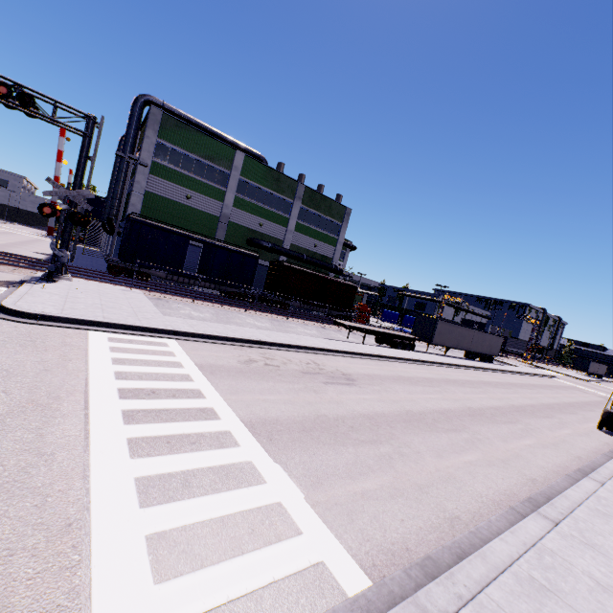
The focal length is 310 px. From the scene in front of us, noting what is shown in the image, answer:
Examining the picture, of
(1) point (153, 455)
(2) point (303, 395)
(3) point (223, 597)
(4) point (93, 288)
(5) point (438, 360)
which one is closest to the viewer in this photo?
(3) point (223, 597)

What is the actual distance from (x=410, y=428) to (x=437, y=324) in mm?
24437

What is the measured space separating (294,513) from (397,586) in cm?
154

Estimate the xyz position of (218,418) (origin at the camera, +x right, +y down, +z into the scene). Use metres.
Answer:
(-1.92, 2.45, 6.73)

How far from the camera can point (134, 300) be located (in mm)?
16766

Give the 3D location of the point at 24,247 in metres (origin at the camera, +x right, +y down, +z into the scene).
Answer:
(-29.44, -6.15, 31.98)

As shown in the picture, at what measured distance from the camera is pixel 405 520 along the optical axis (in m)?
4.96

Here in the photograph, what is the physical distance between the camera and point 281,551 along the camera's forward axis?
3.80m

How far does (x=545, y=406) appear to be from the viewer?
18672 mm

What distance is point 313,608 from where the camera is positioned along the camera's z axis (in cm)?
321

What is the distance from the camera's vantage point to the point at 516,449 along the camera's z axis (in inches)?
381

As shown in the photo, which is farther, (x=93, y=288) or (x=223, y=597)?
(x=93, y=288)

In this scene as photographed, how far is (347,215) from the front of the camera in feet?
135

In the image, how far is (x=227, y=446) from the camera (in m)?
5.73

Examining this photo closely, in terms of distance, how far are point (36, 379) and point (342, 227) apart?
38.2 metres

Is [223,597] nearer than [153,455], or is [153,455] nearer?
[223,597]

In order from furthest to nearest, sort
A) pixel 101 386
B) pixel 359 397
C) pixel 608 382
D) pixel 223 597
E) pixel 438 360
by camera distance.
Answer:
pixel 608 382, pixel 438 360, pixel 359 397, pixel 101 386, pixel 223 597

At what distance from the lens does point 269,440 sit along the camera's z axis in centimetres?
636

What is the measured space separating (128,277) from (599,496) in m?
27.4

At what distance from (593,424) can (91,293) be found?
2768cm

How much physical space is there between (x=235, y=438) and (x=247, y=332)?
1004 cm

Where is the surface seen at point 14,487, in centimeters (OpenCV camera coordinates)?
(-354, 219, 372)

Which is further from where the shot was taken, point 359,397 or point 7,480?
point 359,397
